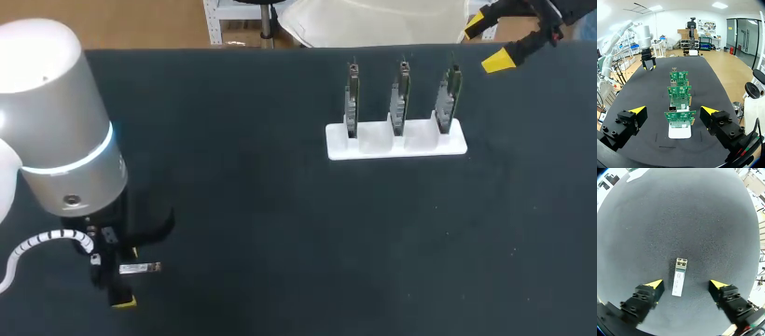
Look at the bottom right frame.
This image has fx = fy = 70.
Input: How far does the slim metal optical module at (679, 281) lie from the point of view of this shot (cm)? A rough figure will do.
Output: 9
